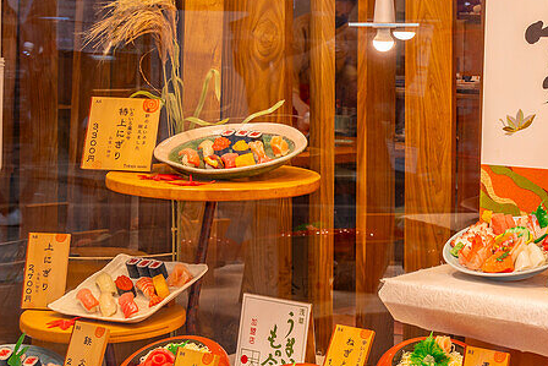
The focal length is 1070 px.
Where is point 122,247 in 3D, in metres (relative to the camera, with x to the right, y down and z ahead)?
(-0.47, 0.20, 3.37)

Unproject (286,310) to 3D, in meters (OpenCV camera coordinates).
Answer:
(0.03, 0.34, 2.83)

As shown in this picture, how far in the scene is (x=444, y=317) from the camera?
2.59m

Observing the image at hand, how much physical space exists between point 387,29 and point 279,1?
0.38 m

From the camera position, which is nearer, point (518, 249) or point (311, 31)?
point (518, 249)

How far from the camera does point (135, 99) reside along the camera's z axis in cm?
322

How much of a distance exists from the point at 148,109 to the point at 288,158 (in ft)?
1.56

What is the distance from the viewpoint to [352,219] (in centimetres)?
301

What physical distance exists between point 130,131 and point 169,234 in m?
0.37

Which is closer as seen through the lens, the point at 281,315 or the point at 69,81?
the point at 281,315

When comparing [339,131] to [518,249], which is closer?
[518,249]

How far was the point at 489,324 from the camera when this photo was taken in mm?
2488

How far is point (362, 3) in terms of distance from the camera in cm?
295

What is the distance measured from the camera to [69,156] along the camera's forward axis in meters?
3.43

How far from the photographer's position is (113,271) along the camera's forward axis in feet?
10.4

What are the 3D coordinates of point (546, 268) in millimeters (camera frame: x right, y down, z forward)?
(650, 203, 2521)

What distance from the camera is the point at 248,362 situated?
2.85m

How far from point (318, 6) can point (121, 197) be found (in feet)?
2.91

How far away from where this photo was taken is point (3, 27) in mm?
3397

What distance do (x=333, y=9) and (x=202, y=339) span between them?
3.19 feet

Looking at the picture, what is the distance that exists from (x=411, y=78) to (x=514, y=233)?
0.54 meters
